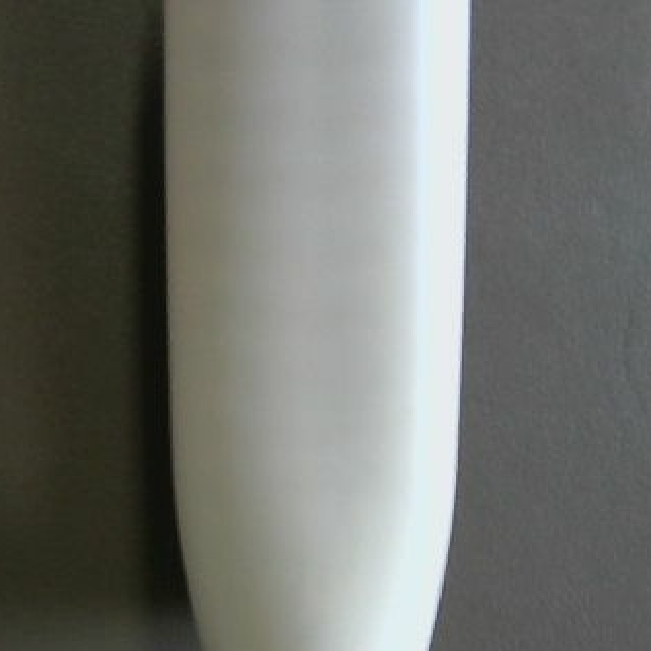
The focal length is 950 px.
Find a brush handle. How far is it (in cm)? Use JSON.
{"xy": [317, 48], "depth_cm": 11.9}
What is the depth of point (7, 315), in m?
0.180
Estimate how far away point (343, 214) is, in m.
0.118
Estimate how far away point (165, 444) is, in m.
0.181
